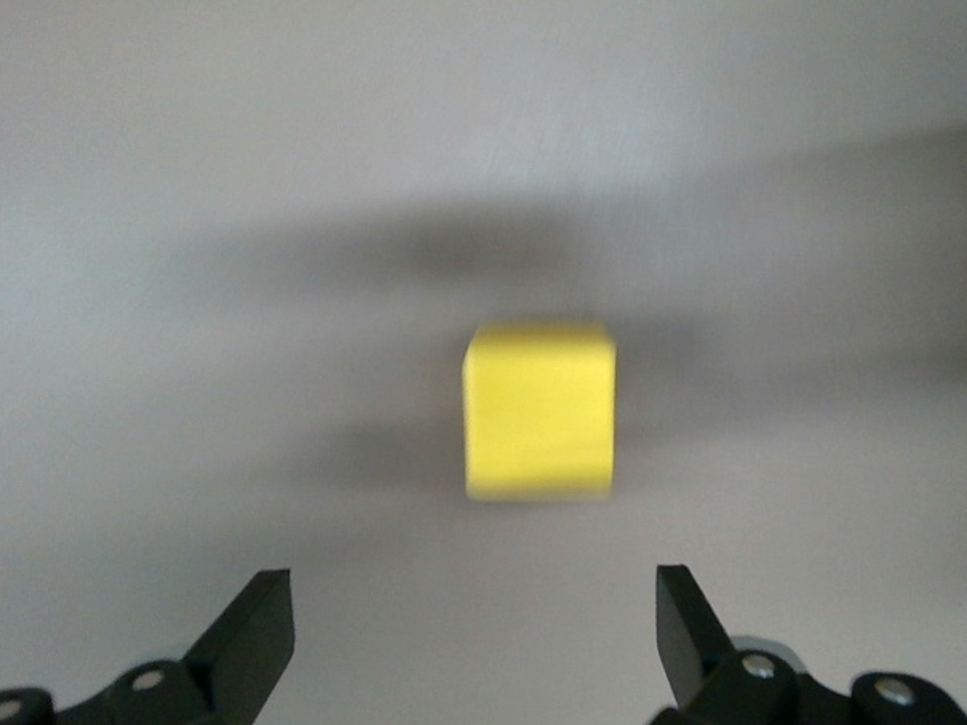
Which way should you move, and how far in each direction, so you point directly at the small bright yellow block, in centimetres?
Right 1.9 centimeters; up 4.5 centimeters.
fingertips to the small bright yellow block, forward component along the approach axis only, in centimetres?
4.5 centimeters.
